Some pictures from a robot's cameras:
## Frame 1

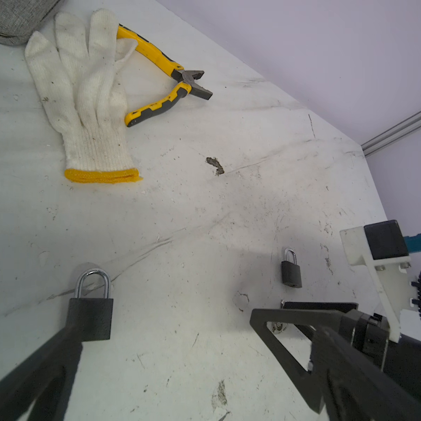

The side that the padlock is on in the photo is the right.
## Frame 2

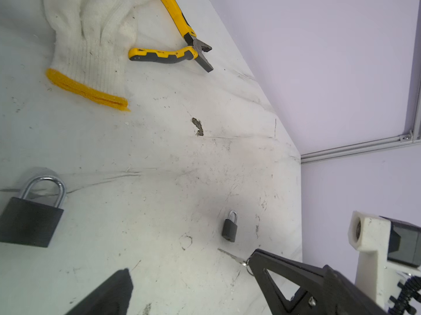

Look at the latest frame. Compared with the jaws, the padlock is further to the left in the image.
